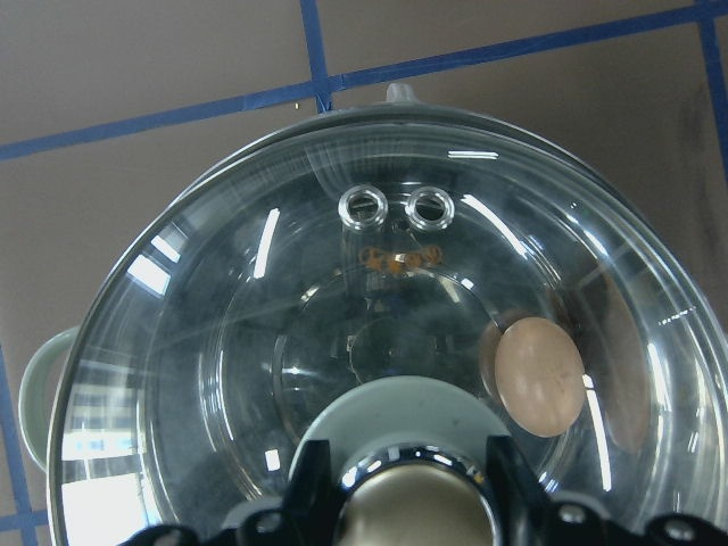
The z-distance from the camera to the point at x=141, y=420 is 21.3 centimetres.
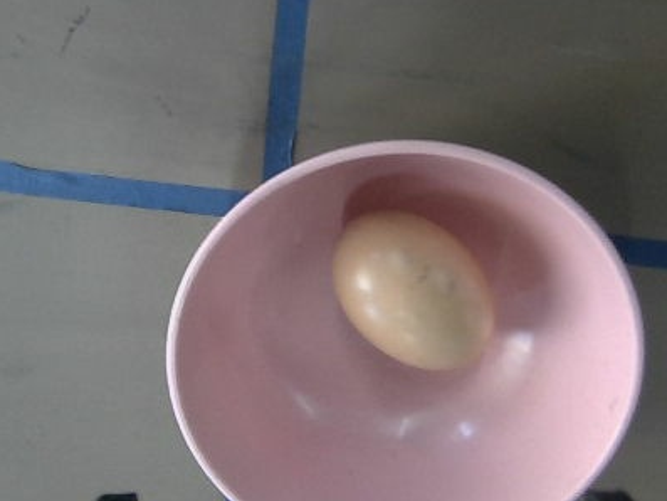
The z-distance from the camera to the pink bowl seen at x=308, y=469 is 26.1 centimetres.
